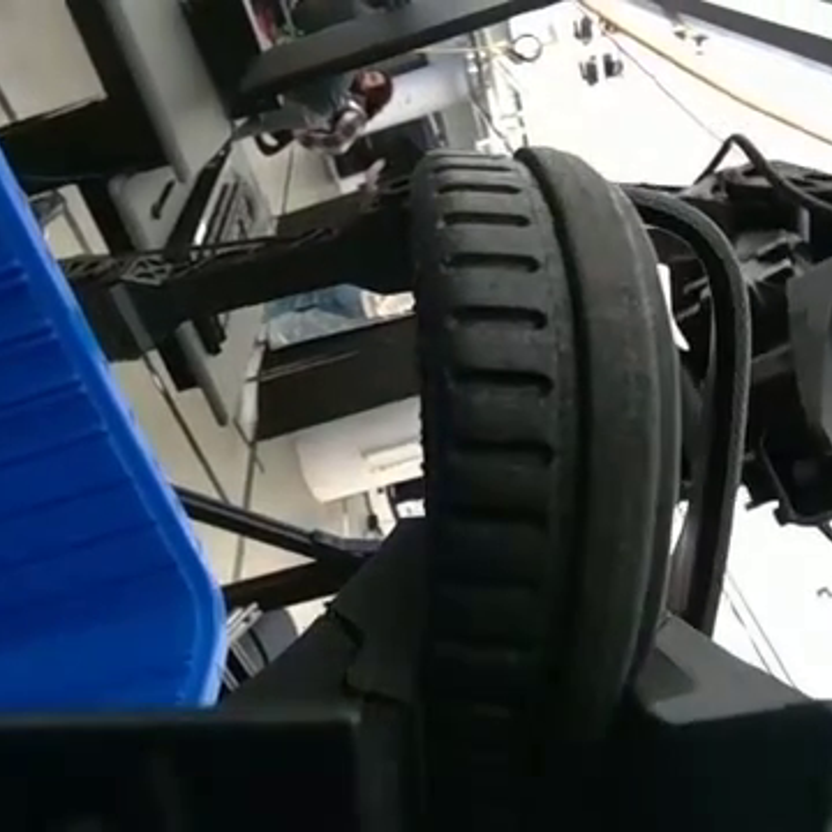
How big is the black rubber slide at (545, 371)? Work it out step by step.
Physical size ≈ 6.4 cm
Endpoints: (542, 151), (553, 772)
Size in the image = √((553 − 542)² + (772 − 151)²) = 621 px
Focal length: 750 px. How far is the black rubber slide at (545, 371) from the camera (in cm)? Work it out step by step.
Depth = focal length × physical size ÷ size in the image = 750 × 6.4 ÷ 621 = 7.7 cm
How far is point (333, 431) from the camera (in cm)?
394.7
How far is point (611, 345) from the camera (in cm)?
6.9
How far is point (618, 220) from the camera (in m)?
0.07
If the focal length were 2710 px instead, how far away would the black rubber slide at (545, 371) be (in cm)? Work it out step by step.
Depth = focal length × physical size ÷ size in the image = 2710 × 6.4 ÷ 621 = 27.9 cm
